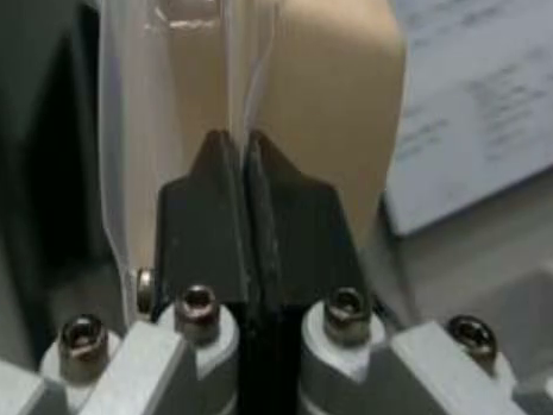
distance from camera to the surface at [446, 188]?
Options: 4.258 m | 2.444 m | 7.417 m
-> 2.444 m
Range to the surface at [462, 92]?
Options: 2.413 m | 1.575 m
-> 2.413 m
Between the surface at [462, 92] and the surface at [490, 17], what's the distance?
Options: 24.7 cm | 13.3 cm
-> 24.7 cm
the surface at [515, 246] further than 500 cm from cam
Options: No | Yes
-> No
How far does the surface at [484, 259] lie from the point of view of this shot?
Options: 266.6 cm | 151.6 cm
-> 266.6 cm
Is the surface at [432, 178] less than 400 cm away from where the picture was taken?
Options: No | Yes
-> Yes
